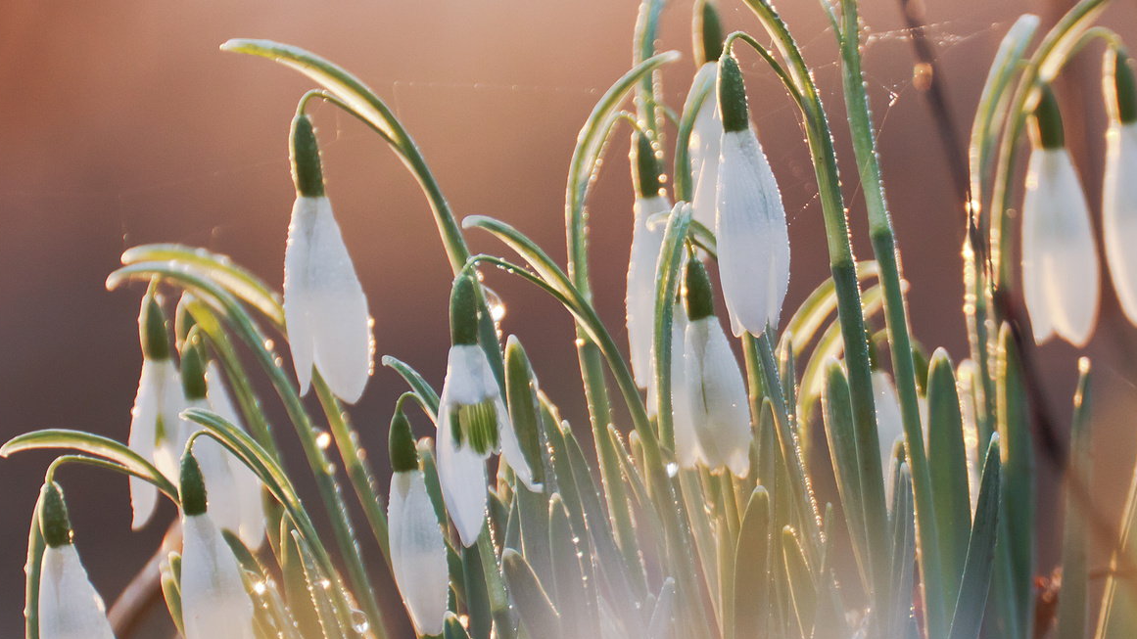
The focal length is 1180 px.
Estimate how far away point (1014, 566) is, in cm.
14.8
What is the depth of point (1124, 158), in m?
0.140
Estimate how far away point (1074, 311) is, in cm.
13.7
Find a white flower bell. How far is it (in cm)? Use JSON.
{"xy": [321, 285], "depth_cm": 11.9}
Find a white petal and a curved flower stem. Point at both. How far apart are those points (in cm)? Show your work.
White petal: at (751, 235), depth ≈ 11.2 cm
Curved flower stem: at (876, 219), depth ≈ 12.1 cm
Difference across the image ≈ 1.3 cm
Depth difference = 12.1 - 11.2 = 0.9 cm
Distance = sqrt(difference across the image^2 + depth difference^2) = sqrt(1.3^2 + 0.9^2) = 1.6 cm
